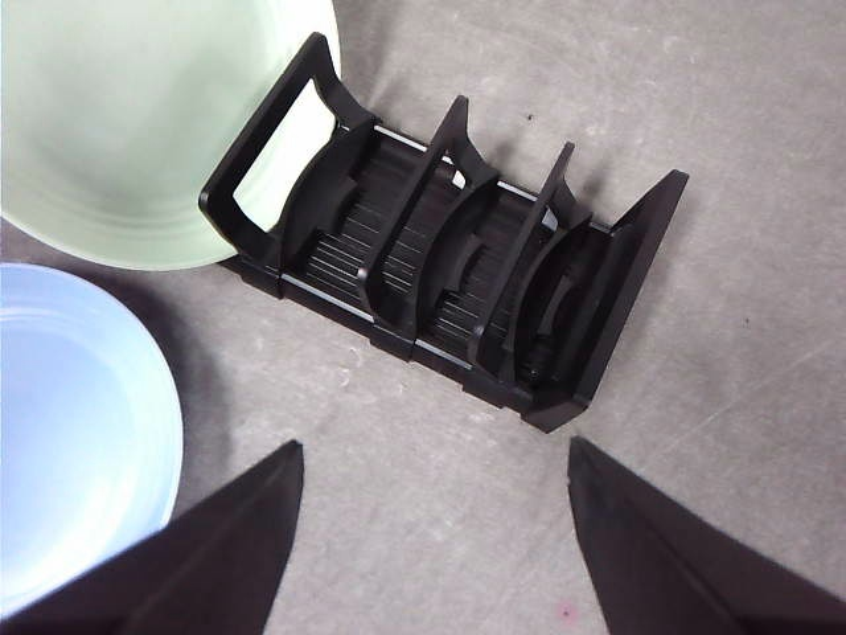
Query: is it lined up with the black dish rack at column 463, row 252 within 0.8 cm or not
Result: no
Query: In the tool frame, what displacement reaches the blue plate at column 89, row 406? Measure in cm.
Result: left 17.3 cm, down 7.9 cm, forward 15.9 cm
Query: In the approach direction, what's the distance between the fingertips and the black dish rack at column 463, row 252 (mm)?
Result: about 210 mm
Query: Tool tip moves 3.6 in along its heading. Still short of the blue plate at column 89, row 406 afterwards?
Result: yes
